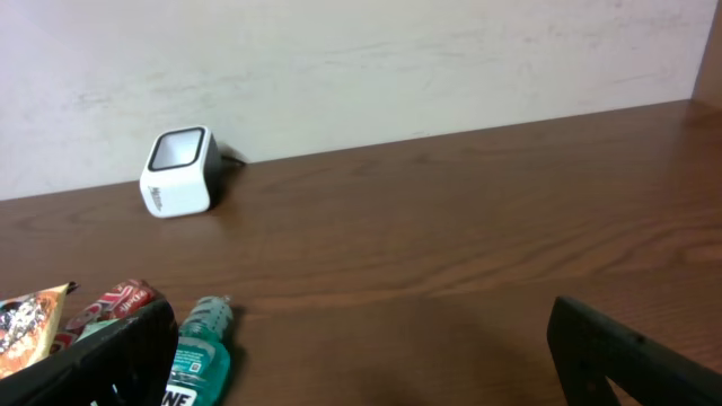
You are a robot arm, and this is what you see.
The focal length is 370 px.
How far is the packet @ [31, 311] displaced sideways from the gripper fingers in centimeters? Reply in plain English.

23.8 cm left, roughly.

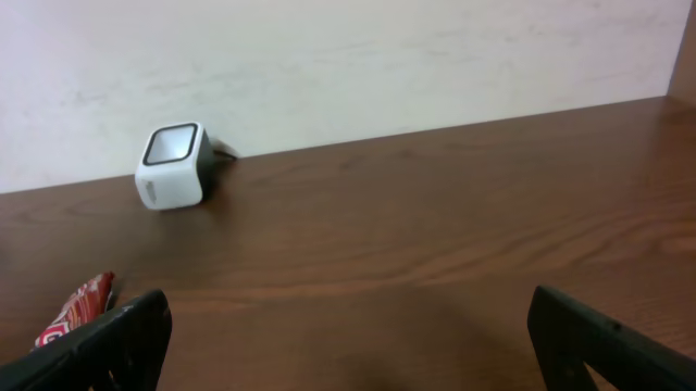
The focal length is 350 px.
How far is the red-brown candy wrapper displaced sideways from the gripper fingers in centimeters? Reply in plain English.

24.1 cm left, roughly.

